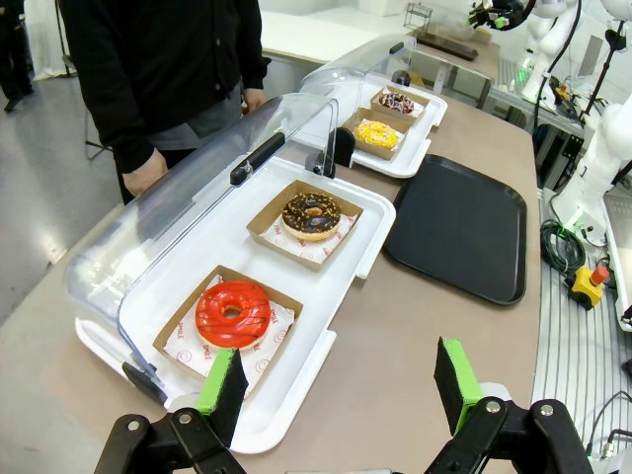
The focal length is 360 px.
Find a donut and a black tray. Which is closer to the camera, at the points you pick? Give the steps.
Donut: pixel (233, 308), depth ≈ 42.8 cm
Black tray: pixel (459, 227), depth ≈ 62.3 cm
Depths: 42.8 < 62.3
Answer: donut
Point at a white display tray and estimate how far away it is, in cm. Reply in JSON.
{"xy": [218, 241], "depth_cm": 53.3}
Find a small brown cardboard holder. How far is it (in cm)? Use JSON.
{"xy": [264, 219], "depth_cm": 54.7}
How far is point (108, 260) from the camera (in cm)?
28.4
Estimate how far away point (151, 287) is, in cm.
46.5
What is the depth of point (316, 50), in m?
1.220
